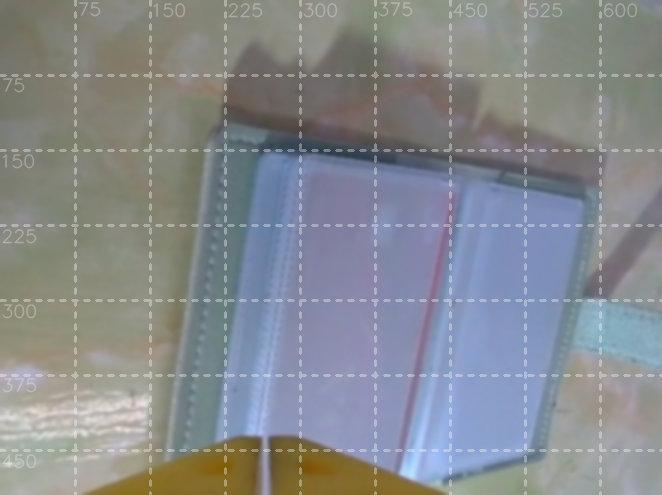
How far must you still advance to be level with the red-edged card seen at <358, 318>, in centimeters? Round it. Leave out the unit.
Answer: 6
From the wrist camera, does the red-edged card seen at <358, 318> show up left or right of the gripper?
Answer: right
